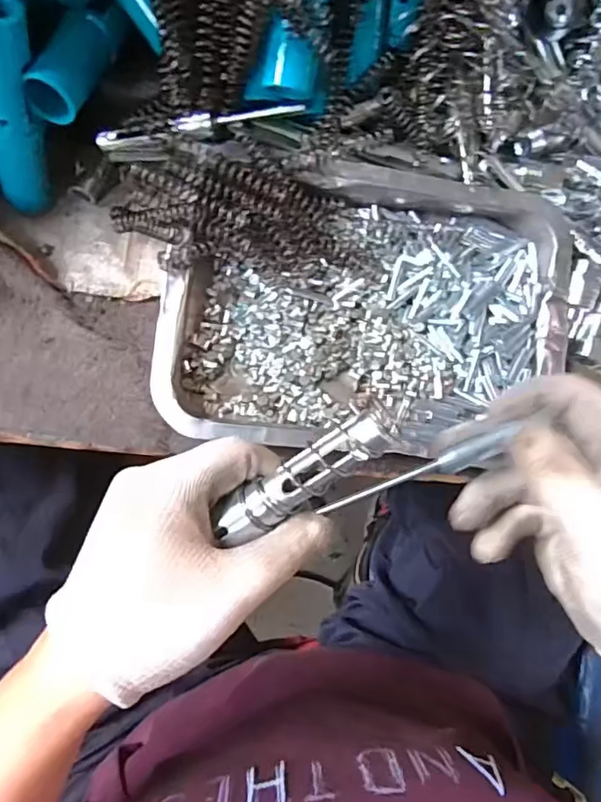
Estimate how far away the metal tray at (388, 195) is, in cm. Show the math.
Edge pixels: (151, 356), (571, 234)
Physical span ≈ 28.0 cm
Span in the image = √((571 - 151)² + (356 - 234)²) = 437 px
Focal length ≈ 560 px
Depth = focal length · physical span / span in the image = 560 · 28.0 / 437 = 35.9 cm
